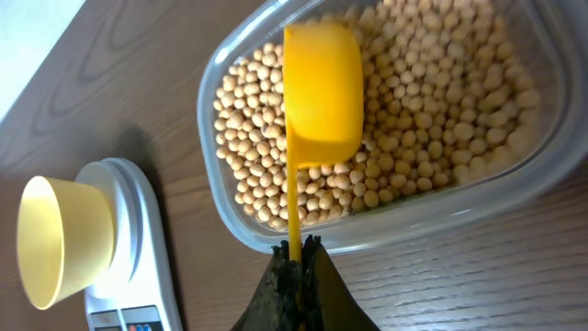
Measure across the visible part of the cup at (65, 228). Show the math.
True span ≈ 9.9 cm
Opposite edges: (65, 181), (65, 297)
Apparent span = 297 − 181 = 116 px
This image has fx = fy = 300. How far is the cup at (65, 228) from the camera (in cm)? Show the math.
Depth = focal length × true span / apparent span = 300 × 9.9 / 116 = 25.6 cm
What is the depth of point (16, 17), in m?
0.427
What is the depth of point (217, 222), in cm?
26.2
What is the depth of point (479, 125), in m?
0.123
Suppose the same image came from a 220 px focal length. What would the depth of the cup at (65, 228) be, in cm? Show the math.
Depth = focal length × true span / apparent span = 220 × 9.9 / 116 = 18.8 cm
